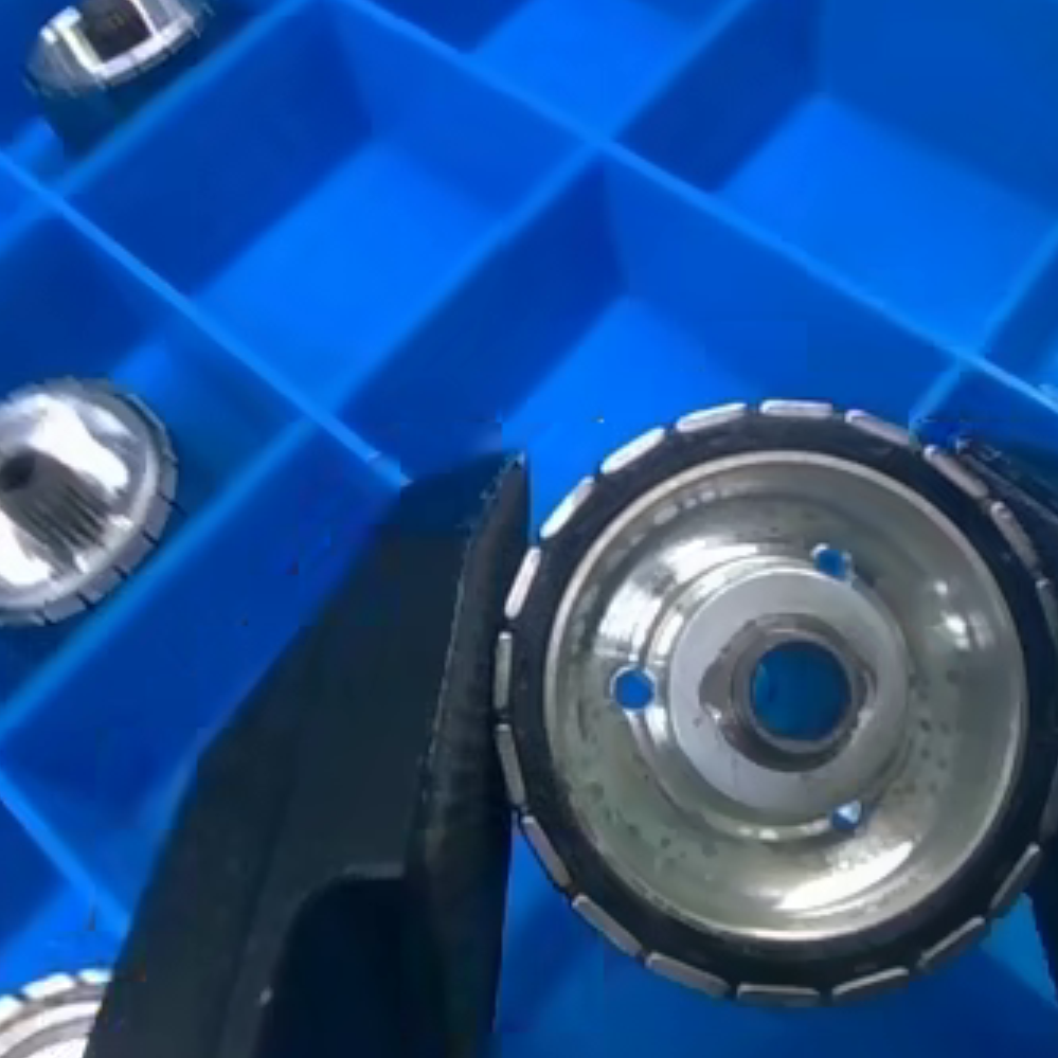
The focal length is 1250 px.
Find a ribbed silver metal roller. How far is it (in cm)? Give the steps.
Location: (776, 697)
Edges: (748, 404), (808, 1001)
Span in pixels = √((808 - 748)² + (1001 - 404)²) = 600 px
Actual span ≈ 3.8 cm
Depth = focal length × actual span / span in pixels = 1250 × 3.8 / 600 = 7.9 cm
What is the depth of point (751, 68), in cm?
18.2
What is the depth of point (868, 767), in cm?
8.0
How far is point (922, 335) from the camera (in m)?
0.141
